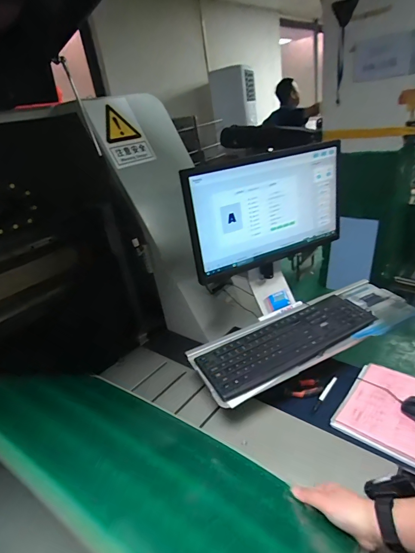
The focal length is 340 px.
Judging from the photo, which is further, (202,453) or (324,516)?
(202,453)

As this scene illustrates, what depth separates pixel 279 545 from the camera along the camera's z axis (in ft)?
1.335

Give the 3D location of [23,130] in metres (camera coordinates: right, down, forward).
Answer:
(-0.537, -0.427, 1.037)

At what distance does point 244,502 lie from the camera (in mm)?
471

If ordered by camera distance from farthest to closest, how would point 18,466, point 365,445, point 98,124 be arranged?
point 98,124 → point 365,445 → point 18,466

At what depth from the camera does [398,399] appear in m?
0.734

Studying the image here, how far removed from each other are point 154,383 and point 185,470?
0.459 m

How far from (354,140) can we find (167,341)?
74.32 inches

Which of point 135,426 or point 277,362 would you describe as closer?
point 135,426

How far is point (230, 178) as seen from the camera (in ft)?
2.491

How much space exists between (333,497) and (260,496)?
0.109 m

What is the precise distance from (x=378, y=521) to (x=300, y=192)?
2.256ft

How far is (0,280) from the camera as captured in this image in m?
1.057

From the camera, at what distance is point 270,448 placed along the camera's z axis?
68.5cm

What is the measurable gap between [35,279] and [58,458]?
2.677ft

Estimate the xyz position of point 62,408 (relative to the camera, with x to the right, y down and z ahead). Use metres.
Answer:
(-0.246, 0.225, 0.584)

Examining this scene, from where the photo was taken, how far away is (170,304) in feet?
3.567

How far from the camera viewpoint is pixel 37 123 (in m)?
1.036

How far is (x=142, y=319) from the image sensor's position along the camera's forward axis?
4.467 feet

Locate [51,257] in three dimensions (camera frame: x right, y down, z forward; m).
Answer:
(-0.515, -0.061, 1.157)

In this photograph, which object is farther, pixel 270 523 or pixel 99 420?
pixel 99 420

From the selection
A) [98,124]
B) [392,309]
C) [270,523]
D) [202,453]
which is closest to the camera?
[270,523]

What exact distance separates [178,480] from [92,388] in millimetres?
338
